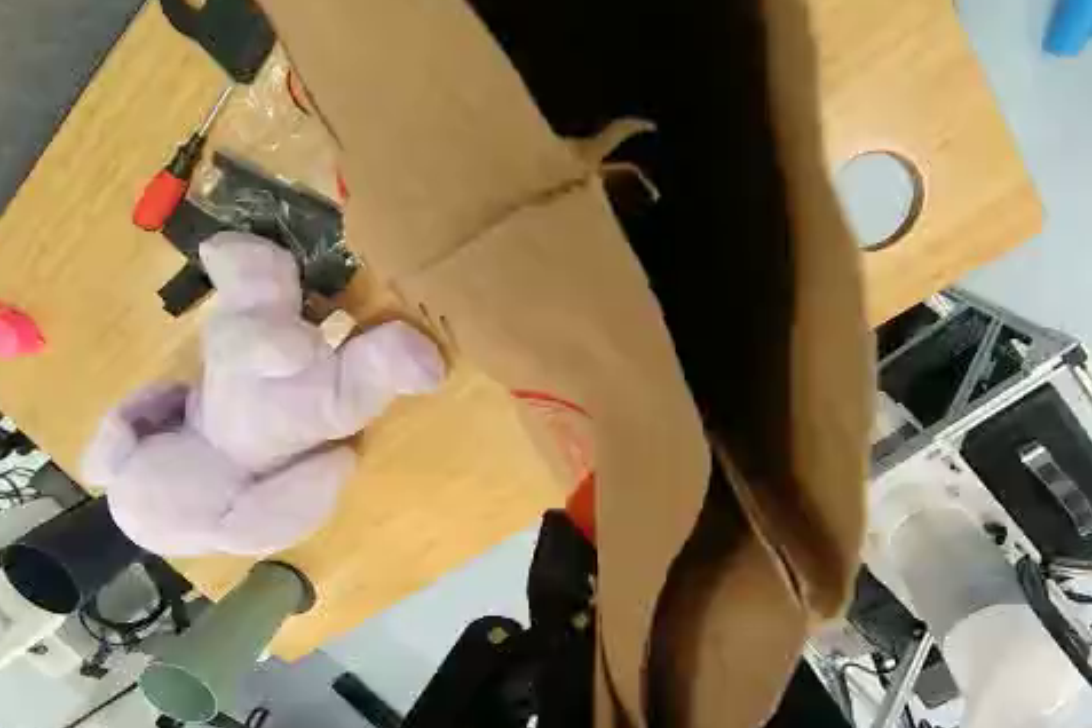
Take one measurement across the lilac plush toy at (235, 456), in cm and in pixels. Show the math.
True size: about 23.4 cm
Edge pixels: (176, 557), (314, 325)
Size in the image = sqrt((314 - 176)^2 + (557 - 325)^2) = 270 px
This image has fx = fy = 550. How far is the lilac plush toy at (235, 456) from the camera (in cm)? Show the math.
Depth = focal length * true size / size in the image = 550 * 23.4 / 270 = 47.7 cm
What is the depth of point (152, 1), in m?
0.455
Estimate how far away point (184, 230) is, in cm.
52.5
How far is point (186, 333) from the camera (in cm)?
58.1
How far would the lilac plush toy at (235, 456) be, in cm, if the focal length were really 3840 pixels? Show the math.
Depth = focal length * true size / size in the image = 3840 * 23.4 / 270 = 332.8 cm
